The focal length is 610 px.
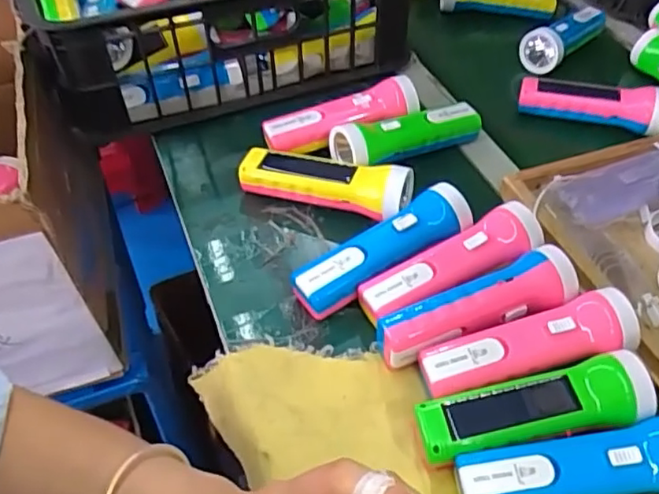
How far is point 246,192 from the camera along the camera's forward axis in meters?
0.605

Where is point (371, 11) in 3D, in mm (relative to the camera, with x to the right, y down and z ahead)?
(49, -276, 714)

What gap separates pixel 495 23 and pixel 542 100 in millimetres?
254

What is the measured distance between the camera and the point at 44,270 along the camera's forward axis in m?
0.538

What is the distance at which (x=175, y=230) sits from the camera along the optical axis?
1371 mm

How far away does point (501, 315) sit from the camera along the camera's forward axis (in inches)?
18.31

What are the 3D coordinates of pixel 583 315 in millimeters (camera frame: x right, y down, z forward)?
(195, 52, 454)

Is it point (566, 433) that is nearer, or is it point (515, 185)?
point (566, 433)

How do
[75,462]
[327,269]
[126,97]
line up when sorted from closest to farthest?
[75,462] < [327,269] < [126,97]

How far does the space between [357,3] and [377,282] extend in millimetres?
386

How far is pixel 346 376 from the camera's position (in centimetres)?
46.7

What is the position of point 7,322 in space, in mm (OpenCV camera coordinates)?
(-280, 66, 559)

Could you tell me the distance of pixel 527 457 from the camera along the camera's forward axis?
38.2 cm

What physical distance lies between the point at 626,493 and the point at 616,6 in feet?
2.333

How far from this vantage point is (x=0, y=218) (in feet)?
1.603

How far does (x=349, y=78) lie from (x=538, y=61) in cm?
24.5

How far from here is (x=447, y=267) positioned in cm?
49.4

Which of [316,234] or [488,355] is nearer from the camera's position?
[488,355]

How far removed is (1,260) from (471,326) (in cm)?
38.0

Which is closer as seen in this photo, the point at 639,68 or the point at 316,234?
the point at 316,234

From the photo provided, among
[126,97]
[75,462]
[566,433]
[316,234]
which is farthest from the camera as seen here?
[126,97]

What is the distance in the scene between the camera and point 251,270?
546mm

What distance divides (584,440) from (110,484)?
0.290 meters
